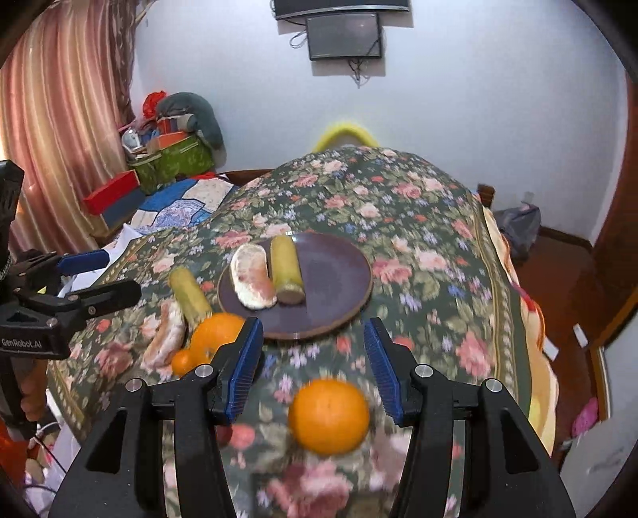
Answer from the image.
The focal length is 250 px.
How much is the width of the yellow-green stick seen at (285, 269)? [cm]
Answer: Approximately 3.6 centimetres
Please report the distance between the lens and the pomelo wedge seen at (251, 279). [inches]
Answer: Approximately 11.7 inches
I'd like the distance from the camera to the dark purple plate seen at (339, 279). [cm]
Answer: Approximately 30.7 centimetres
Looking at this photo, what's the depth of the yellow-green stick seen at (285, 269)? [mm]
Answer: Approximately 289 millimetres
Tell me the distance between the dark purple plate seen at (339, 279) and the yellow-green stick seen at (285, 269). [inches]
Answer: Approximately 2.7 inches
